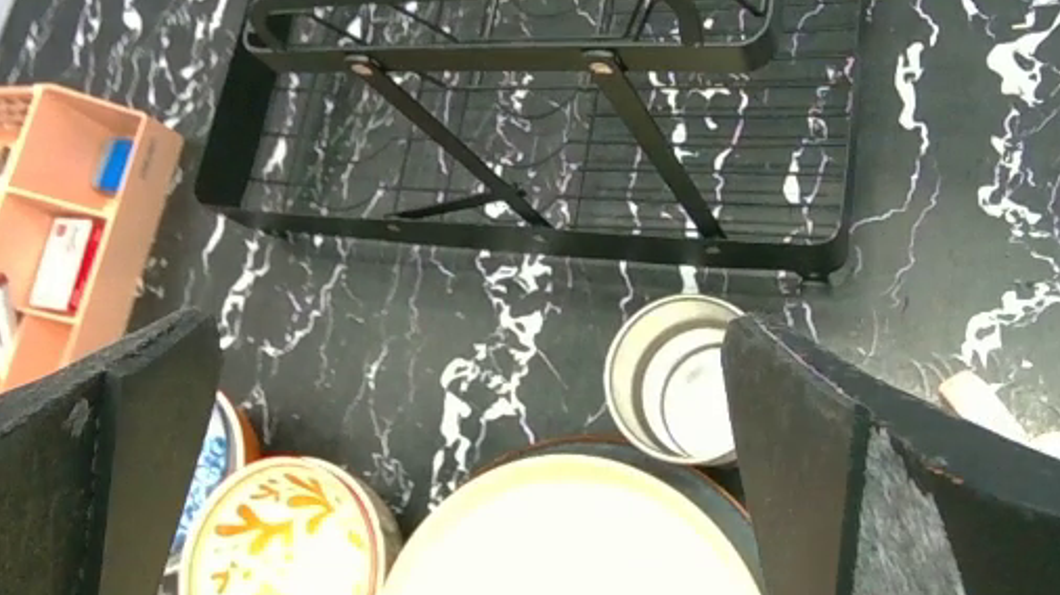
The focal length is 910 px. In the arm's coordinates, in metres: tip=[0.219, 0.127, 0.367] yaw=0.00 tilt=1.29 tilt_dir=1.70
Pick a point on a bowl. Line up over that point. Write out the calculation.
Bowl: pixel (663, 363)
Spot straight below the gripper: (797, 504)
Gap right in the image ≈ -0.047 m
Gap up in the image ≈ 0.065 m
Image right, in the arm's axes = (cos(yaw), sin(yaw)) = (cos(0.00), sin(0.00)) = (1.000, 0.000)
Image up, in the arm's axes = (-sin(yaw), cos(yaw)) = (0.000, 1.000)
Move = gap right × image right + gap up × image up = -0.047 × (1.000, 0.000) + 0.065 × (0.000, 1.000) = (-0.047, 0.065) m
New position = tip + move = (0.219, 0.127) + (-0.047, 0.065) = (0.172, 0.192) m
Distance to move = √((-0.047)² + 0.065²) = 0.080 m
Lined up before the move (within 0.02 m)? 0.080 ≥ 0.02, so no
